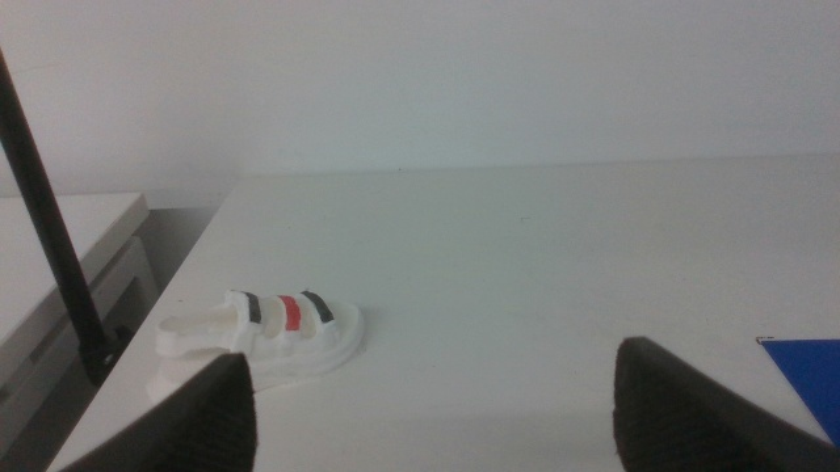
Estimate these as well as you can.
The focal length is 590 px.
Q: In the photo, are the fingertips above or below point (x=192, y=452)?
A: above
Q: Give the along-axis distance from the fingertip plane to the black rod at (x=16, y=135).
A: 30.0 centimeters
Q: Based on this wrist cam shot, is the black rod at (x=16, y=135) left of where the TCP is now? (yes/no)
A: yes
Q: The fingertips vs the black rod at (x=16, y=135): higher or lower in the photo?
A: lower
